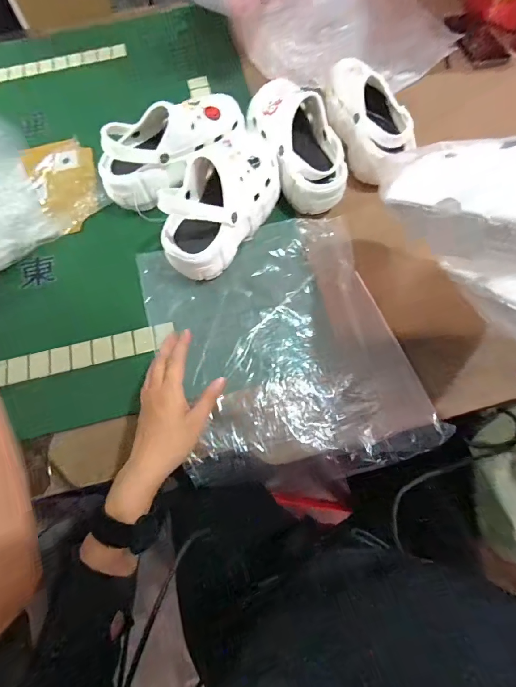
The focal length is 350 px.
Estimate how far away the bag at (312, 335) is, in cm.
51.5
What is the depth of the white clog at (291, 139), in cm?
58.9
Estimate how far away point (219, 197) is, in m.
0.491
